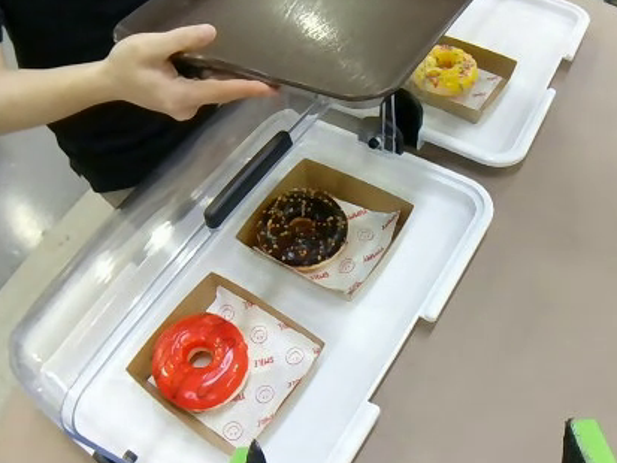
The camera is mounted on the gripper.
[INFO] lens-to-pixel 2,281 distance: 160cm
[INFO] pixel 239,430 depth estimate: 45cm
[INFO] pixel 318,438 to pixel 2,281 straight line: 153cm
[INFO] nearer to lens (pixel 318,438 / pixel 499,173): Pixel 318,438
[INFO] estimated 3D distance, pixel 499,173 to pixel 78,308: 53cm
[INFO] depth of pixel 366,275: 56cm
[INFO] Distance (pixel 239,430, pixel 223,389): 4cm
[INFO] pixel 78,308 depth: 52cm
